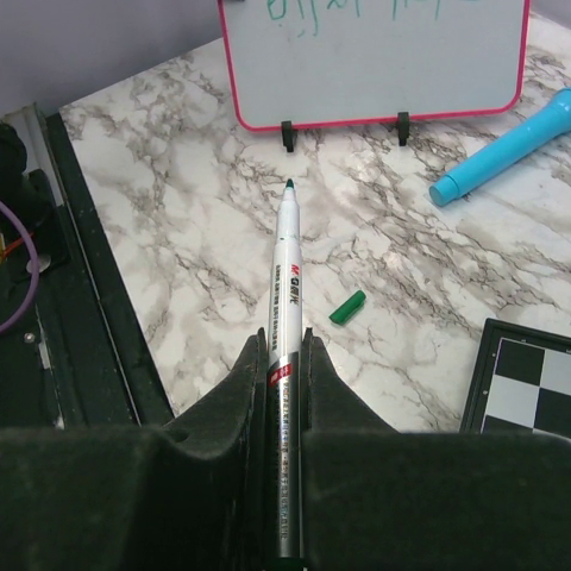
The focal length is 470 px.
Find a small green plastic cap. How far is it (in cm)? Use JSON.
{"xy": [356, 302], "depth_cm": 45.6}
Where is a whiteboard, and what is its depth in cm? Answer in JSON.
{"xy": [311, 62], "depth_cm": 55.6}
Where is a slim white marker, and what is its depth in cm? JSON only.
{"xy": [284, 339], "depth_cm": 12.8}
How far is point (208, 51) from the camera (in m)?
0.782
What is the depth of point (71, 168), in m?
0.665
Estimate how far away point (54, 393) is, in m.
0.456
